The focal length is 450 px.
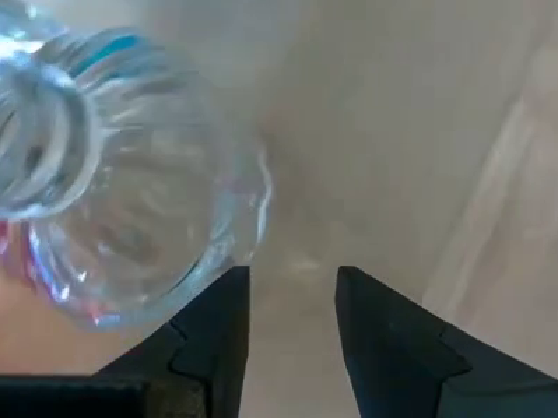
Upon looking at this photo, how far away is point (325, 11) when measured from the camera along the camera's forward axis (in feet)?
0.45

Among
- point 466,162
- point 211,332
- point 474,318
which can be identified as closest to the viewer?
point 211,332

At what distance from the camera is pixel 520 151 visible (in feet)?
0.87

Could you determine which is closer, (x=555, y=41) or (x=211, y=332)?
(x=211, y=332)

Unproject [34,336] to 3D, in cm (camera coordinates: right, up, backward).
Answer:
(-7.9, -4.1, -14.2)

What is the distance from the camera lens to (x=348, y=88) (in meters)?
0.13

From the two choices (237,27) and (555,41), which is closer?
(237,27)

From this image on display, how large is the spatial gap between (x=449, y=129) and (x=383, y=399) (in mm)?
81

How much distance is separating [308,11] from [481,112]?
0.06 m

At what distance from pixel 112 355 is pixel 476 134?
0.13 metres

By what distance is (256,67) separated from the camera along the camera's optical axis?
139 millimetres

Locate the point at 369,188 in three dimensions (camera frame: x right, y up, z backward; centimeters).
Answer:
(2.6, 0.6, -13.1)

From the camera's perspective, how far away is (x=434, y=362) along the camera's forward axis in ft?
0.21

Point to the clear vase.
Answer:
(73, 175)

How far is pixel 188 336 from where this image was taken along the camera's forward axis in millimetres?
69

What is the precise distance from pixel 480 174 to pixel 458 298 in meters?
0.15

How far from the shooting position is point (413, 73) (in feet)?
0.43

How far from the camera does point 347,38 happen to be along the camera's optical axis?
13.6cm
